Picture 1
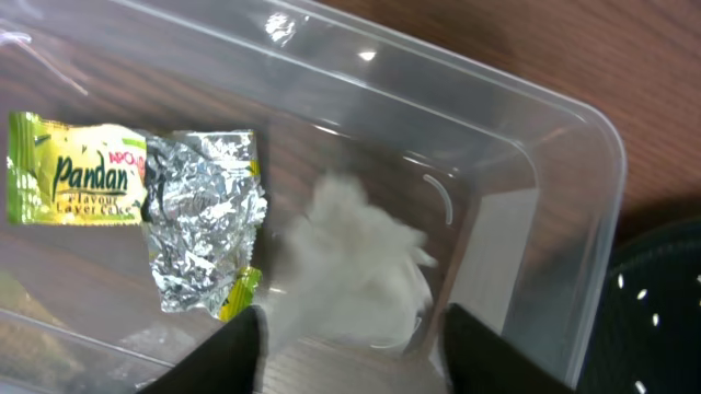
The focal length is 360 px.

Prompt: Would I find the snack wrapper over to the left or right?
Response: left

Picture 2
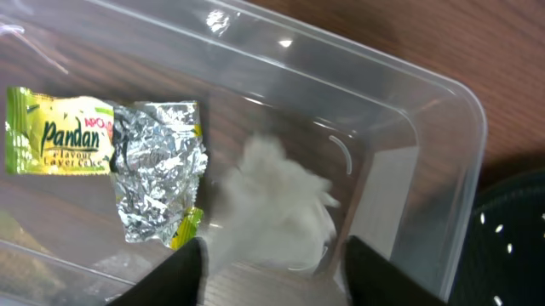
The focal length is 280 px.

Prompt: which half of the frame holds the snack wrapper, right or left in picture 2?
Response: left

